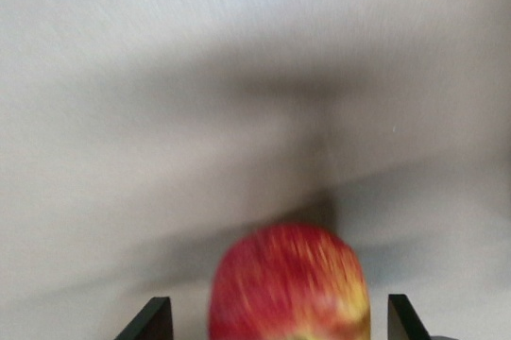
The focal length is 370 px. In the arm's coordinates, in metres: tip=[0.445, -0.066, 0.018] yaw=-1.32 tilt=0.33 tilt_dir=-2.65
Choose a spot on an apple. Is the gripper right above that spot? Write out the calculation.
Apple: at (288, 308)
Spot straight below the gripper: (282, 303)
Error right in the image ≈ 0.002 m
Error up in the image ≈ 0.025 m
Image right, in the arm's axes = (cos(yaw), sin(yaw)) = (cos(-1.32), sin(-1.32)) = (0.248, -0.969)
Image up, in the arm's axes = (-sin(yaw), cos(yaw)) = (0.969, 0.248)
Move = error right × image right + error up × image up = 0.002 × (0.248, -0.969) + 0.025 × (0.969, 0.248) = (0.025, 0.004) m
New position = tip + move = (0.445, -0.066) + (0.025, 0.004) = (0.470, -0.062) m
Length of the move = √(0.025² + 0.004²) = 0.025 m
Lined up (within 0.02 m)? 0.025 ≥ 0.02, so no
